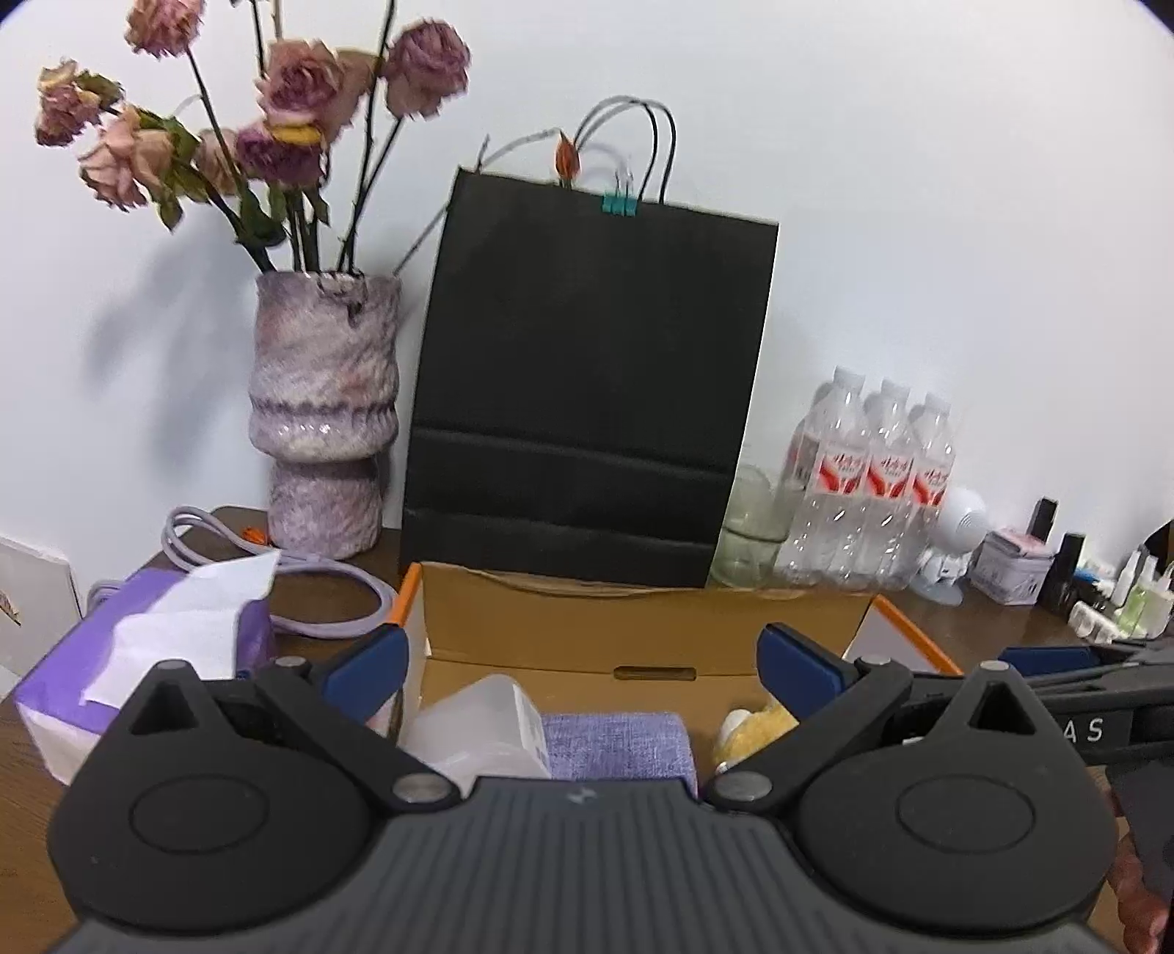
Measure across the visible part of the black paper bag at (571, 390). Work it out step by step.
Real span: about 24.6 cm
Edges: (420, 365), (744, 420)
Span in the image = sqrt((744 - 420)^2 + (420 - 365)^2) = 329 px
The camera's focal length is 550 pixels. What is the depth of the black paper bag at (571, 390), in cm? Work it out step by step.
Depth = focal length * real span / span in the image = 550 * 24.6 / 329 = 41.1 cm
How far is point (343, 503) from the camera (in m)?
0.43
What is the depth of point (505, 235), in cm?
36.3
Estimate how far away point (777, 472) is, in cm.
55.3
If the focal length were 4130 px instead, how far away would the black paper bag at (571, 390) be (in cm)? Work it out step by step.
Depth = focal length * real span / span in the image = 4130 * 24.6 / 329 = 308.8 cm
